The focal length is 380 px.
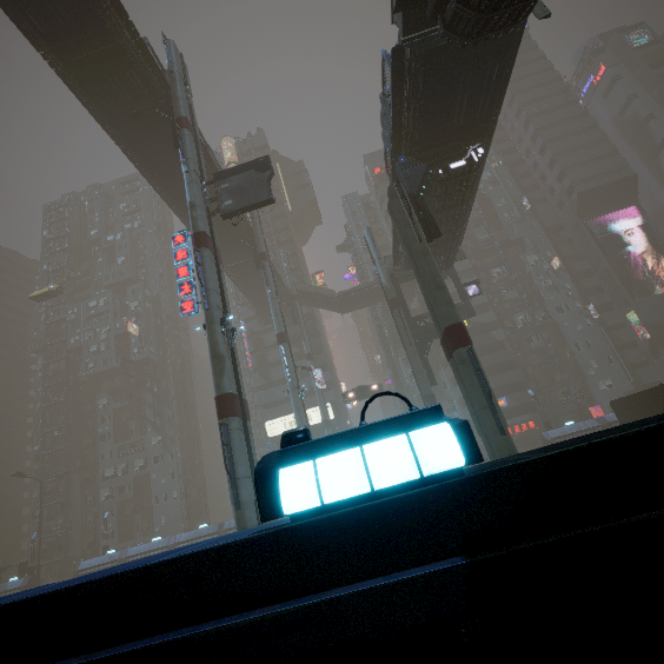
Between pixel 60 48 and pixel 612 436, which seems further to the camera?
pixel 60 48

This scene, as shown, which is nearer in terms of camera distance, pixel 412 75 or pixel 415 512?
pixel 415 512

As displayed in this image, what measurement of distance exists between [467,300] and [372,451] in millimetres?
34063

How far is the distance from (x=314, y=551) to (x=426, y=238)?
18.2m

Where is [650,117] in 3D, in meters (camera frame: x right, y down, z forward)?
(61.65, -41.61, 74.15)

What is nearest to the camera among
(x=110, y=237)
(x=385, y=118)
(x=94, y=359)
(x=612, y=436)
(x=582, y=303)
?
(x=612, y=436)

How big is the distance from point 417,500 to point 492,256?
6860 centimetres

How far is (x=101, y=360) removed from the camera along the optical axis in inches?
2526

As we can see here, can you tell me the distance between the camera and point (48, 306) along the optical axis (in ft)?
231

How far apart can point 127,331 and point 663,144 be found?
340 ft

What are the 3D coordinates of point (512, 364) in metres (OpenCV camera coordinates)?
(24.85, 4.47, 52.27)

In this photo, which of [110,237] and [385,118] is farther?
[110,237]

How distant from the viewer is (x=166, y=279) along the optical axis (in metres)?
79.0

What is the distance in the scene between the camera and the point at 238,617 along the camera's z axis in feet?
6.45

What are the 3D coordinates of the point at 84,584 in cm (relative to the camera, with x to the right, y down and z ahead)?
(-147, 150, 221)

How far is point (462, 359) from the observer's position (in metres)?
15.5

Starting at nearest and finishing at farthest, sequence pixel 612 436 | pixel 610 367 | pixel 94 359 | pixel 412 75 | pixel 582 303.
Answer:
pixel 612 436
pixel 412 75
pixel 610 367
pixel 582 303
pixel 94 359

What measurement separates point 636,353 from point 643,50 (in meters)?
66.1

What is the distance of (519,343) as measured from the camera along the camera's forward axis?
55.8 meters

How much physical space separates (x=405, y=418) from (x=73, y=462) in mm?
77802

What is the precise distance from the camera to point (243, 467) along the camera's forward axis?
50.5 ft

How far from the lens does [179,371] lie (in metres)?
71.1

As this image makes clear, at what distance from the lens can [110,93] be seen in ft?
80.8
